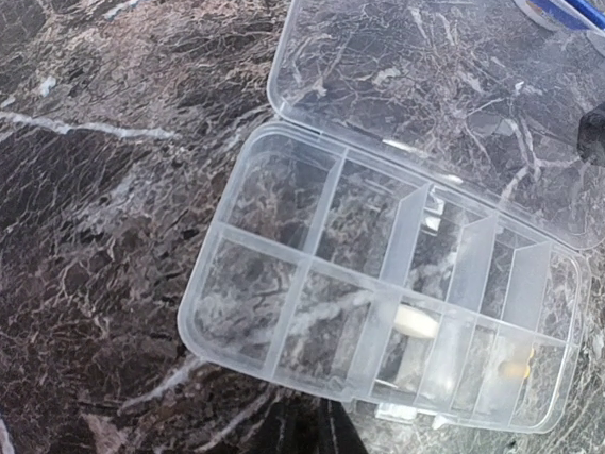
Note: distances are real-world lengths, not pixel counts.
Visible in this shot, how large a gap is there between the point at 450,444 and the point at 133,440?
101 millimetres

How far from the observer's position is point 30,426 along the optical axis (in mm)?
79

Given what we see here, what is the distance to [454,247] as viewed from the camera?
12.2 cm

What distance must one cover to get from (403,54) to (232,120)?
0.083 meters

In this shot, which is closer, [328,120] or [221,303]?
[221,303]

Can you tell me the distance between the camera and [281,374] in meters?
0.099

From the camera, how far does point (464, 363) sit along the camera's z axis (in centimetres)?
11.0

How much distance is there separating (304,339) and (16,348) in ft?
0.301

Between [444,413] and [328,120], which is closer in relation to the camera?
[444,413]

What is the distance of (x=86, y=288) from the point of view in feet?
0.313

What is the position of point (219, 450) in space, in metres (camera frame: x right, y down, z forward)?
(-0.024, 0.065, 0.090)

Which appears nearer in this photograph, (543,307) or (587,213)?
(543,307)

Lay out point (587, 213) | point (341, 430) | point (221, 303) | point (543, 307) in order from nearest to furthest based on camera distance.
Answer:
1. point (341, 430)
2. point (221, 303)
3. point (543, 307)
4. point (587, 213)

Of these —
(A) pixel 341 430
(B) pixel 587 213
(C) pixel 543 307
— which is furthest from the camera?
(B) pixel 587 213

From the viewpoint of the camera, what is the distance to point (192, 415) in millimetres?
92

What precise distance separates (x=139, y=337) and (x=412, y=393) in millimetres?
85

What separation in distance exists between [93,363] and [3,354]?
0.033 m

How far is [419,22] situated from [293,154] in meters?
0.103

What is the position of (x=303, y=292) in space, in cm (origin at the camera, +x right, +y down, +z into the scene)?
(0.0, 2.0, 10.8)

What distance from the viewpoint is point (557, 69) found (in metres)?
0.174

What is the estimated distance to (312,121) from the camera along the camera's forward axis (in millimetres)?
125

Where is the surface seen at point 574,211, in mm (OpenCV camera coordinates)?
(131, -7, 142)

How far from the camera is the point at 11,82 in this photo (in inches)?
4.21
